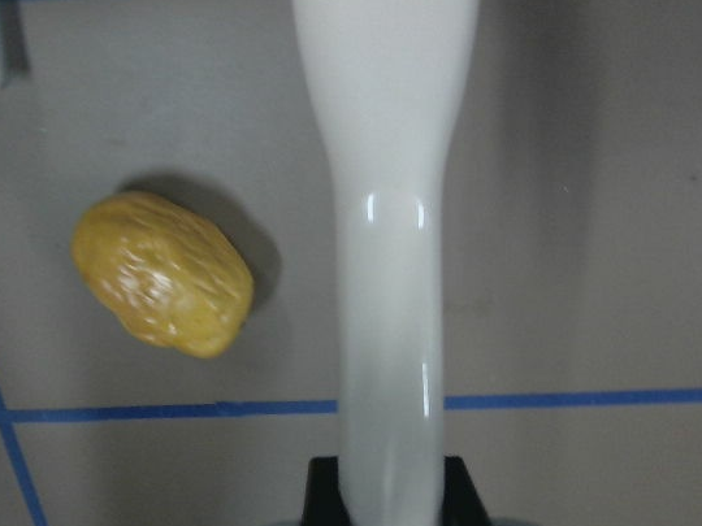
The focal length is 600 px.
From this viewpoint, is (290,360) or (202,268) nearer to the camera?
(202,268)

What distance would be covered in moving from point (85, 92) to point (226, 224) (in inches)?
3.58

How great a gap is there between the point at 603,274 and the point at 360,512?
0.23 m

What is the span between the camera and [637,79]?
27.6 cm

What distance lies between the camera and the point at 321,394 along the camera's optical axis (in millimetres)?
353

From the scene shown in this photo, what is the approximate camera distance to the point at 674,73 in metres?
0.27

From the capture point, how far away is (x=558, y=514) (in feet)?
1.25

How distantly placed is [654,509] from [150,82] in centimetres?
38.7

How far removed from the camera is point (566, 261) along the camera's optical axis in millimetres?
313

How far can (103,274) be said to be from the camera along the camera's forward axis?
27.2cm

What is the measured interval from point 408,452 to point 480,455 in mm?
257

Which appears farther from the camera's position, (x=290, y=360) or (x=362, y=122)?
(x=290, y=360)

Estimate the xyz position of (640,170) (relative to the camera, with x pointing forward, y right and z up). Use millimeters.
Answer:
(292, 140, 45)

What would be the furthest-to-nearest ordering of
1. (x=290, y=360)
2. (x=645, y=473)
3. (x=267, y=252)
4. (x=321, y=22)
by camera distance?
(x=645, y=473), (x=290, y=360), (x=267, y=252), (x=321, y=22)

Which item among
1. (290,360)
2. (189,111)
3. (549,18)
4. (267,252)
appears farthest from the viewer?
(290,360)

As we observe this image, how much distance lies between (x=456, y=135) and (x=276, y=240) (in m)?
0.11

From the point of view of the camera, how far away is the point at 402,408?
129mm

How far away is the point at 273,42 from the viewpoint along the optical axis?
0.28m

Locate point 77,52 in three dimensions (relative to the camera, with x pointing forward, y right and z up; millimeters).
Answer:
(280, -128, 98)

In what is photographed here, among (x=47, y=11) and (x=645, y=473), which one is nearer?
(x=47, y=11)

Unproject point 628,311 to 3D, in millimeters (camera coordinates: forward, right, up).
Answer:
(323, 149, -26)

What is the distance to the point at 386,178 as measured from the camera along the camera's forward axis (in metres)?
0.12

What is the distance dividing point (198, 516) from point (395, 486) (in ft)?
1.02
